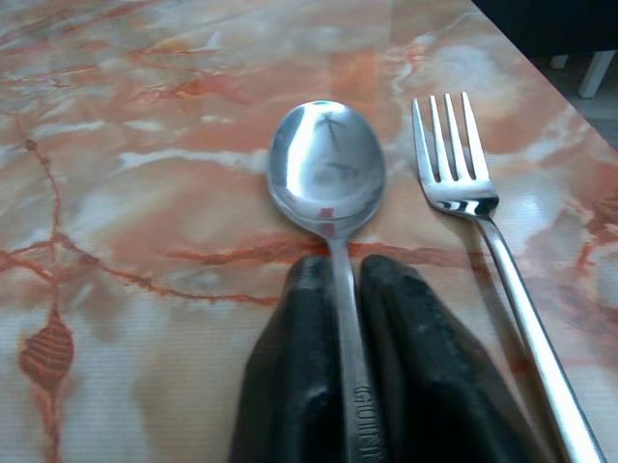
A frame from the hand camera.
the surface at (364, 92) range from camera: 18.4 cm
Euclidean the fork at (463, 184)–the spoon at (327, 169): 4.5 cm
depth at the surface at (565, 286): 10.1 cm
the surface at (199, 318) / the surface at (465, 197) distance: 8.9 cm
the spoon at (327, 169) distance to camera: 13.5 cm
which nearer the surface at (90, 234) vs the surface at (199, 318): The surface at (199, 318)
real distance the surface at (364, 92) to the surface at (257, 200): 8.4 cm
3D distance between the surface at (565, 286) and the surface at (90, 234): 14.9 cm
